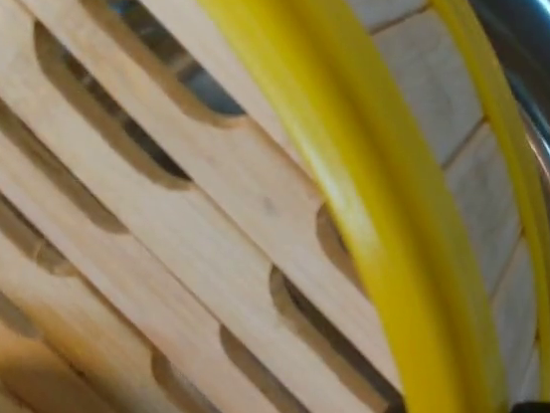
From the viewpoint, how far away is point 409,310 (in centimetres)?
8.0

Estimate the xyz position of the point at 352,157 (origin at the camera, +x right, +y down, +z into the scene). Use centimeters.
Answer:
(0.6, -0.4, 7.6)

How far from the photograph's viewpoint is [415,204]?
3.08 inches

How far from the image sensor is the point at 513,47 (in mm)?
232

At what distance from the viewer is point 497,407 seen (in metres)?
0.087

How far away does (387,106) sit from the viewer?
7.7cm

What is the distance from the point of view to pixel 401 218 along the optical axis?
0.255ft

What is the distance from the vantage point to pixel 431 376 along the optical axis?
0.269 ft

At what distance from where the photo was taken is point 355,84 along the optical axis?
0.076 meters

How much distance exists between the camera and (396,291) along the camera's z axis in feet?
0.261

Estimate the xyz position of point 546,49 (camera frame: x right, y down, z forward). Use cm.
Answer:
(6.9, -4.1, 22.5)
